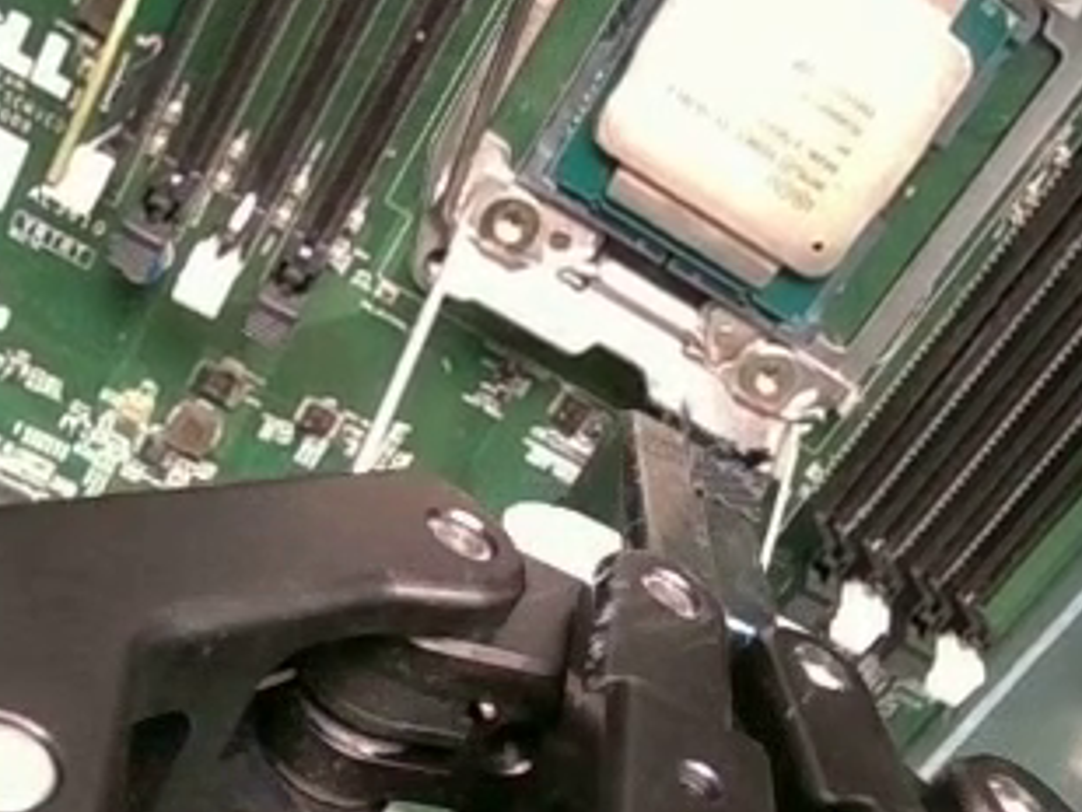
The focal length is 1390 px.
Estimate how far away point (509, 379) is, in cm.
22.0
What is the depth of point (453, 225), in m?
0.203
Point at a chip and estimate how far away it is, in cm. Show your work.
Location: (800, 68)
Edge pixels: (664, 5), (911, 170)
Apparent size = √((911 - 664)² + (170 - 5)²) = 297 px
Real size ≈ 4.2 cm
Distance from the camera = focal length × real size / apparent size = 1390 × 4.2 / 297 = 19.7 cm
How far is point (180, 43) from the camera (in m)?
0.189
